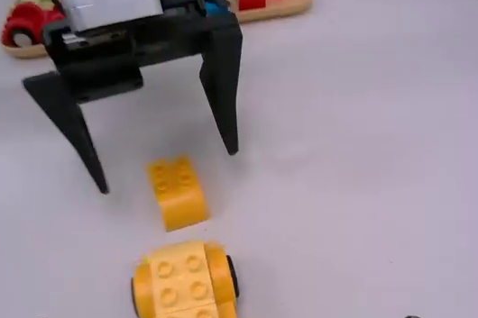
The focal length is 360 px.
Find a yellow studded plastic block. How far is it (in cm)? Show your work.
Position in the image: (173, 178)
Edges: (168, 161), (189, 225)
Size in the image = √((189 - 168)² + (225 - 161)²) = 67 px
Real size ≈ 5.2 cm
Depth = focal length · real size / size in the image = 360 · 5.2 / 67 = 27.9 cm
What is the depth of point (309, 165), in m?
0.287
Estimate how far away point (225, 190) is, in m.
0.277
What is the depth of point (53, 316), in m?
0.224
